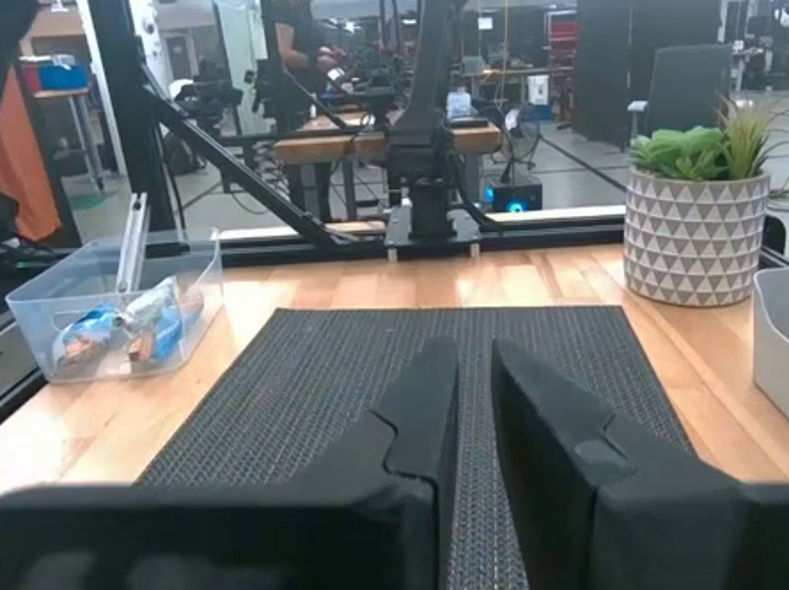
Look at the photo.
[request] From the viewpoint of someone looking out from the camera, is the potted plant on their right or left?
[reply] right
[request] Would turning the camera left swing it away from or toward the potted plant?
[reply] away from
